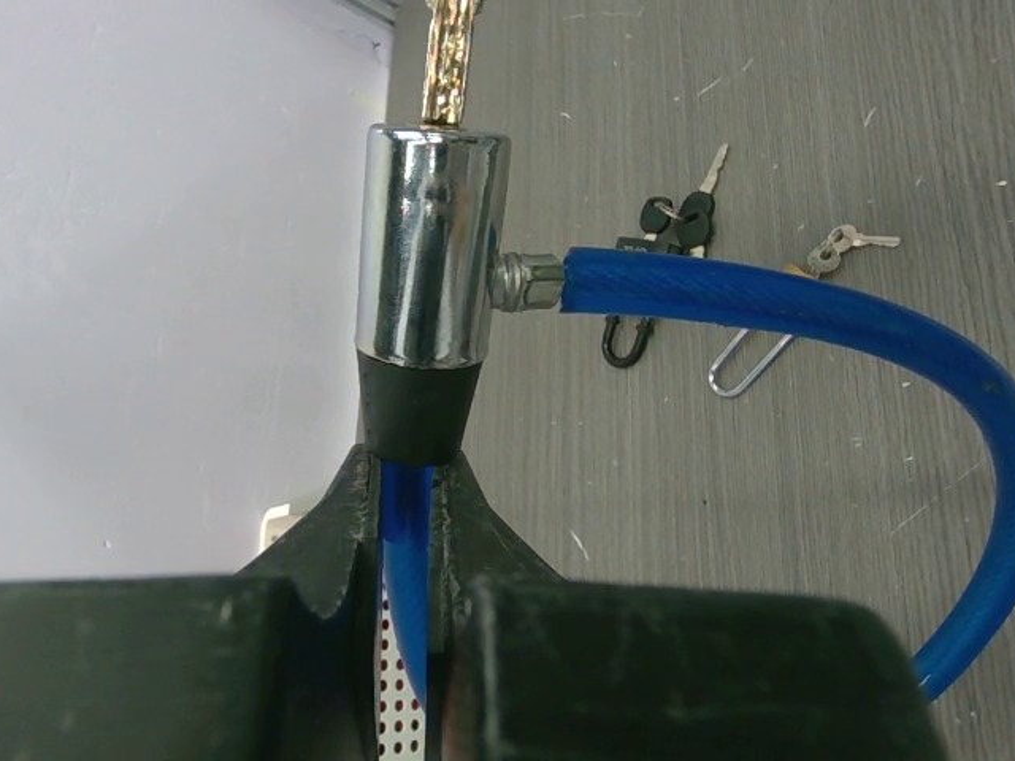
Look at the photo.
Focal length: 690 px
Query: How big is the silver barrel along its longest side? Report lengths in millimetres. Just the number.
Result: 38
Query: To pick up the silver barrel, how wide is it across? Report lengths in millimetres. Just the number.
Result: 23
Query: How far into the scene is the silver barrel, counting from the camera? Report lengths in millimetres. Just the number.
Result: 106
